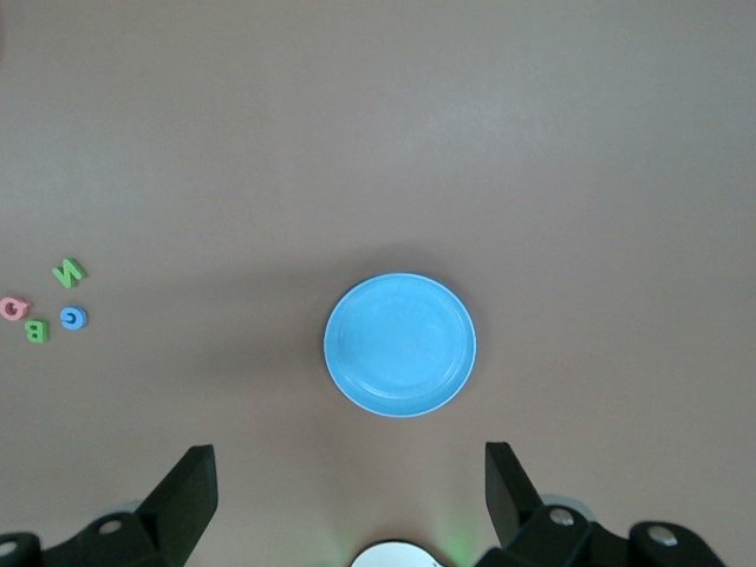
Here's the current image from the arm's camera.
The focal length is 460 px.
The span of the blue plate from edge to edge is 7.8 inches.
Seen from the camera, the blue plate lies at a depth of 24.3 inches.
